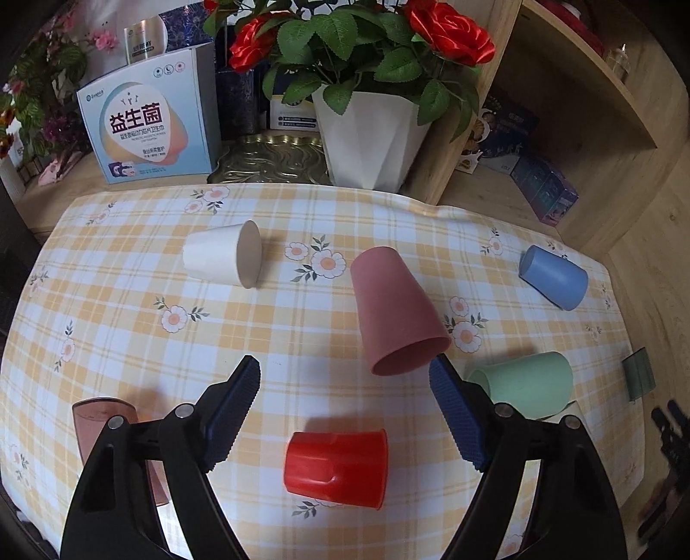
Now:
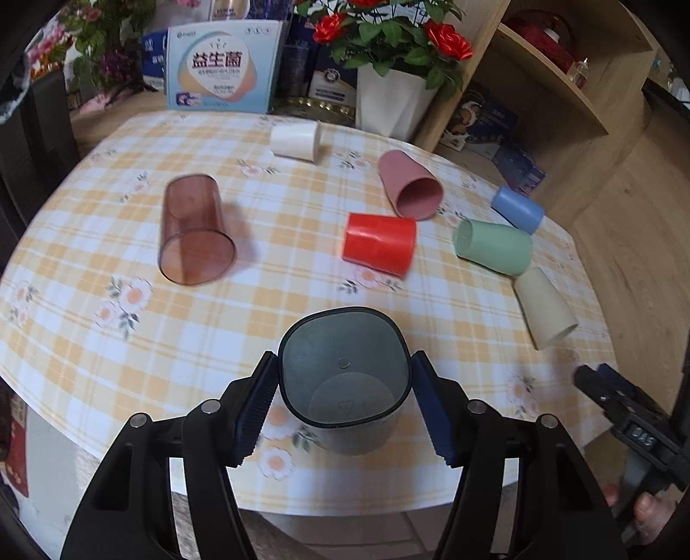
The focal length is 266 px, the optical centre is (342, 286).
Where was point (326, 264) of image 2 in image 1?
[276, 484]
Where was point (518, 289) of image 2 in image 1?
hidden
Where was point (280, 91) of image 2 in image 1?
[230, 132]
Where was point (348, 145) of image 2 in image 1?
[310, 224]
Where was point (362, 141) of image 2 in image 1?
[332, 211]
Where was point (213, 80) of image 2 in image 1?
[139, 143]
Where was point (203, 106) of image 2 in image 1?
[140, 175]
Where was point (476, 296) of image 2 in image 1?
hidden
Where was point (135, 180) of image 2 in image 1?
[63, 335]
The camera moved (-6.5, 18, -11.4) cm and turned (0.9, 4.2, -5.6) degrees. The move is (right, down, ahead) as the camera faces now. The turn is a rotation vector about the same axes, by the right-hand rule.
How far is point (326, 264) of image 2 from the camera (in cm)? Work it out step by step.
Same point in image 1: (276, 484)
Lens distortion: too large to triangulate
Depth by eye ≈ 27.4 cm
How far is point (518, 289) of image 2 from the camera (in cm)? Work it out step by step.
Same point in image 1: hidden, so can't triangulate
Depth by eye ≈ 32.6 cm
